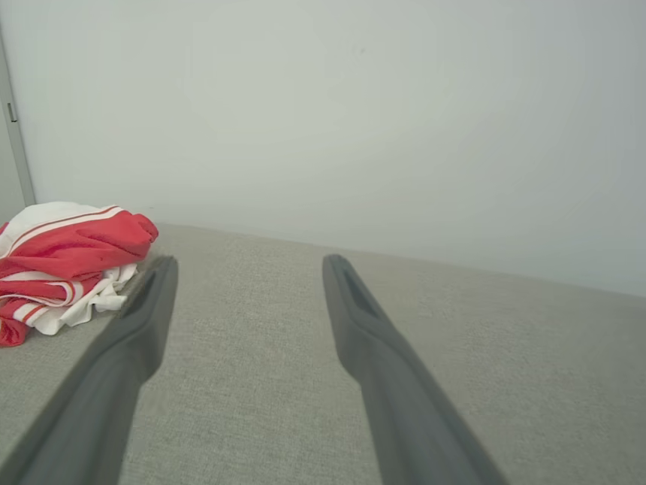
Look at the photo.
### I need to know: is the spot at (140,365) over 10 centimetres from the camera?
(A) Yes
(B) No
(B) No

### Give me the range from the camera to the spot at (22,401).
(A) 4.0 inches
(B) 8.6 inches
(B) 8.6 inches

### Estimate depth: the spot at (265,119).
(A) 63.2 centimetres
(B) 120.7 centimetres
(A) 63.2 centimetres

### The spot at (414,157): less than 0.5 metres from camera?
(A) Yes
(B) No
(B) No

